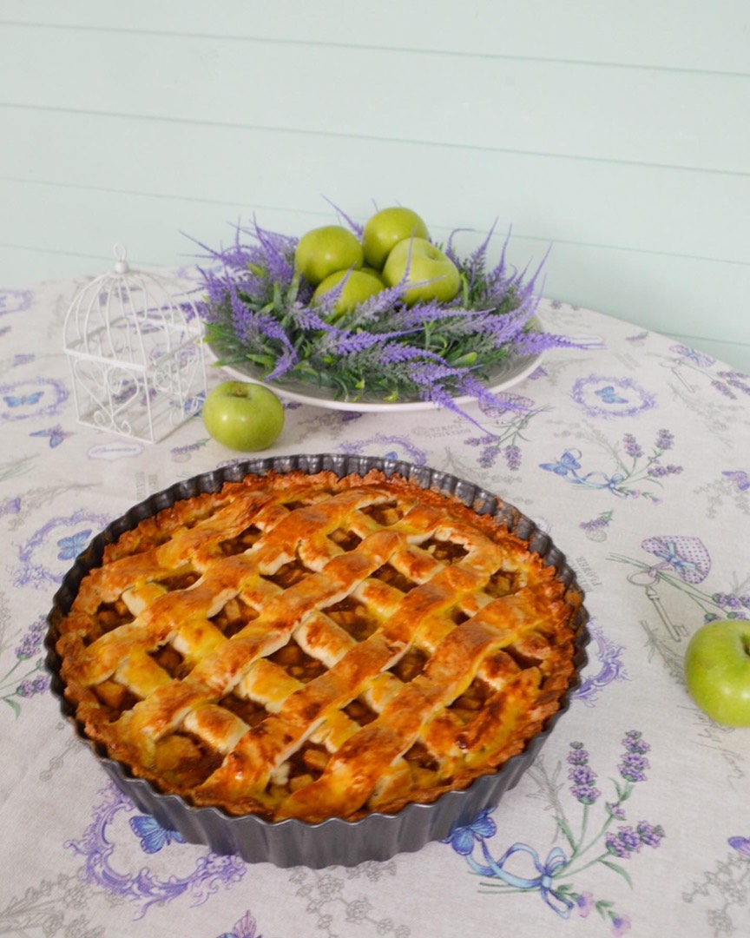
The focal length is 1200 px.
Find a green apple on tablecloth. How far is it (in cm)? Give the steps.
Location: (243, 415)
Opposite edges: (203, 403), (282, 428)
Apparent span = sqrt((282 - 203)^2 + (428 - 403)^2) = 83 px
True span ≈ 6.1 cm
Depth = focal length * true span / apparent span = 1200 * 6.1 / 83 = 88.2 cm
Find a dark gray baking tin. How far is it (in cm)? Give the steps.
Location: (334, 829)
Opposite edges: (135, 803), (562, 555)
Apparent span = sqrt((562 - 135)^2 + (803 - 555)^2) = 494 px
True span ≈ 26.2 cm
Depth = focal length * true span / apparent span = 1200 * 26.2 / 494 = 63.6 cm
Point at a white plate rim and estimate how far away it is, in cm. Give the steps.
Location: (381, 407)
Opposite edges: (214, 365), (538, 365)
Apparent span = 538 - 214 = 324 px
True span ≈ 25.1 cm
Depth = focal length * true span / apparent span = 1200 * 25.1 / 324 = 93.0 cm
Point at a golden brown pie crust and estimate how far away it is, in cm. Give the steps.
Location: (319, 647)
Opposite edges: (60, 655), (574, 636)
Apparent span = sqrt((574 - 60)^2 + (655 - 636)^2) = 514 px
True span ≈ 30.1 cm
Depth = focal length * true span / apparent span = 1200 * 30.1 / 514 = 70.3 cm
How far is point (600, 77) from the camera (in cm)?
110.8
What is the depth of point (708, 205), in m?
1.15
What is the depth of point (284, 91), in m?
1.21
